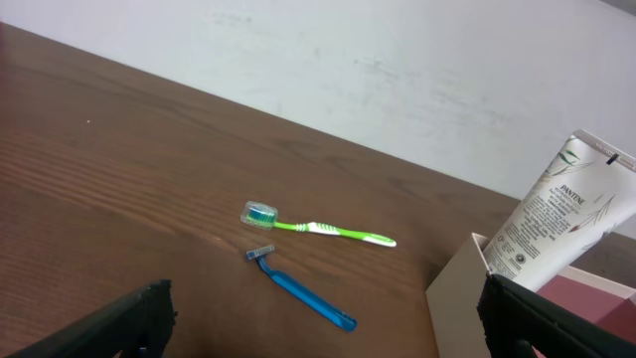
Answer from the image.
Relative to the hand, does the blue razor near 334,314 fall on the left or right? Hmm, right.
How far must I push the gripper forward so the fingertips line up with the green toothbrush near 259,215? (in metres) Approximately 0.218 m.
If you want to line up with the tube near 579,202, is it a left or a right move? Pretty sure it's right.
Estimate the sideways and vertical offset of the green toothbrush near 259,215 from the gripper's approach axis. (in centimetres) Go 6.4 cm left and 11.1 cm down.
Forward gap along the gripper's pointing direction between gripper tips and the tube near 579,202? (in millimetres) About 128 mm, forward only.
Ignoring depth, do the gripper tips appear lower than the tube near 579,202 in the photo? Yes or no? Yes.
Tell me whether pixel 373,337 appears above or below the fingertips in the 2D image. In the 2D image, pixel 373,337 is below the fingertips.
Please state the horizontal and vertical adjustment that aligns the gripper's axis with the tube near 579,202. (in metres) Aligning the claw with the tube near 579,202 in gripper coordinates takes 0.186 m right and 0.043 m down.
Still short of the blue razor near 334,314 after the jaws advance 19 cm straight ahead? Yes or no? No
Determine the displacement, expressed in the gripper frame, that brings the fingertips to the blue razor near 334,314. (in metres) It's 0.012 m right, 0.156 m down and 0.129 m forward in the gripper's frame.
